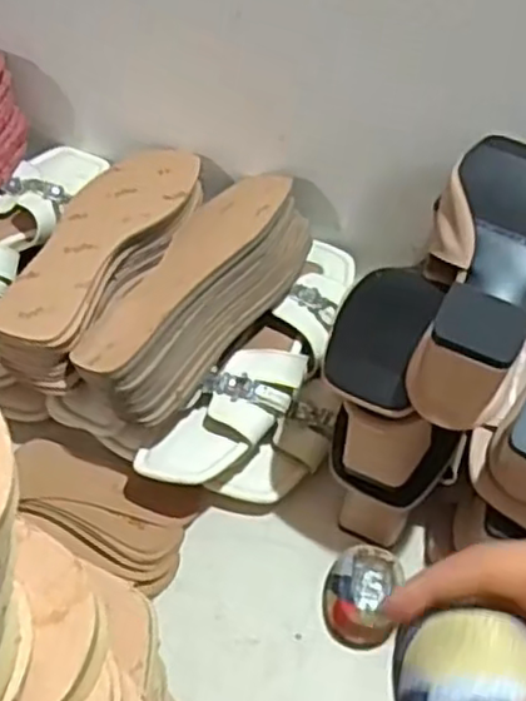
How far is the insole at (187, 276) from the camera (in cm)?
64.0
